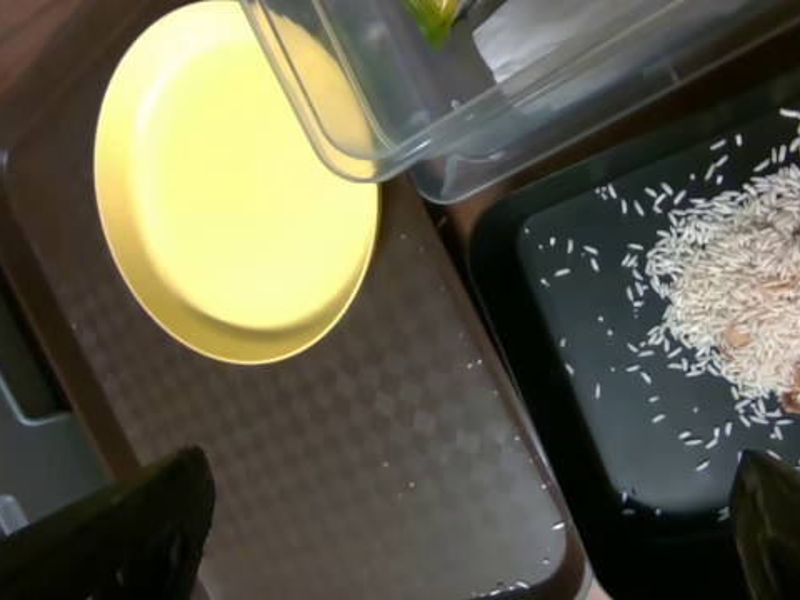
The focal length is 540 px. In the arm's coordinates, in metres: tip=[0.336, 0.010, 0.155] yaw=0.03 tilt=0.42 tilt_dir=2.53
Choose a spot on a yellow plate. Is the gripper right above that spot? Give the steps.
Yellow plate: at (242, 230)
Where the gripper would land: (590, 314)
Gap right in the image ≈ -0.194 m
Gap up in the image ≈ 0.034 m
Image right, in the arm's axes = (cos(yaw), sin(yaw)) = (cos(0.03), sin(0.03)) = (1.000, 0.030)
Image up, in the arm's axes = (-sin(yaw), cos(yaw)) = (-0.030, 1.000)
Move = gap right * image right + gap up * image up = -0.194 * (1.000, 0.030) + 0.034 * (-0.030, 1.000) = (-0.195, 0.028) m
Target = tip + move = (0.336, 0.010) + (-0.195, 0.028) = (0.141, 0.038) m
Distance to move = sqrt((-0.195)^2 + 0.028^2) = 0.197 m
Lined up (within 0.02 m)? 0.197 >= 0.02, so no
